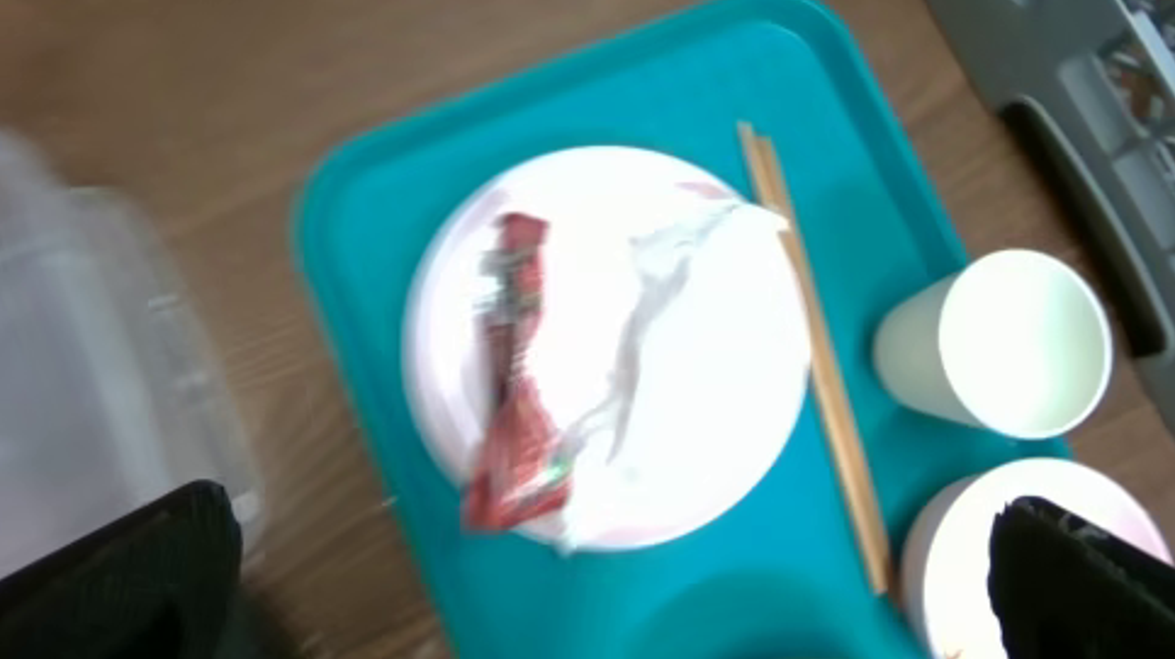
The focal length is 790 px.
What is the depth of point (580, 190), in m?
0.394
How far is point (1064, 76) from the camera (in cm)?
38.5
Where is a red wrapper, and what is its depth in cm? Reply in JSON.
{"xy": [521, 485], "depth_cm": 33.7}
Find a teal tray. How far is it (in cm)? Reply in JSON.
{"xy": [704, 606], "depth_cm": 37.1}
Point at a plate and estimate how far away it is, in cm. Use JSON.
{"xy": [606, 193], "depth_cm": 39.5}
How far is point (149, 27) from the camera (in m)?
0.397
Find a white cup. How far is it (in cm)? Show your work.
Location: (996, 341)
Edge pixels: (975, 424), (1020, 252)
Span in the image = sqrt((1020 - 975)**2 + (424 - 252)**2) = 178 px
Actual span ~ 7.5 cm
Depth = focal length * actual span / span in the image = 790 * 7.5 / 178 = 33.3 cm
